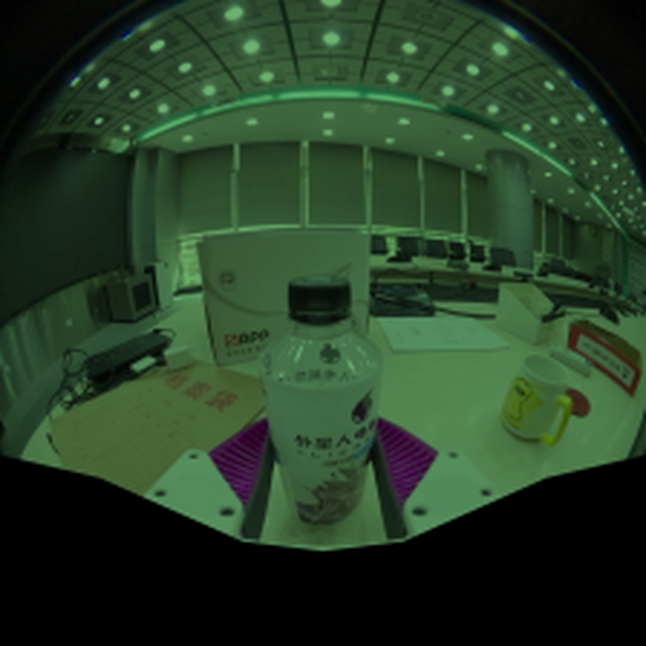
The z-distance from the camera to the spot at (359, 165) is fifteen feet.
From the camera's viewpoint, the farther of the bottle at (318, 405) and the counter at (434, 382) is the counter.
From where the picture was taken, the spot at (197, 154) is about thirteen feet away.
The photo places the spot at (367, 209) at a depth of sixteen feet.
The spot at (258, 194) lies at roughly fifteen feet from the camera.
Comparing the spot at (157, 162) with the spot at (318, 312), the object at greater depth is the spot at (157, 162).
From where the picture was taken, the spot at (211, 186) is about fourteen feet away.
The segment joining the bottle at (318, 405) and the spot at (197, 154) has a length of nineteen feet.
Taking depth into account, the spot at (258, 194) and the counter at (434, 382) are seventeen feet apart.
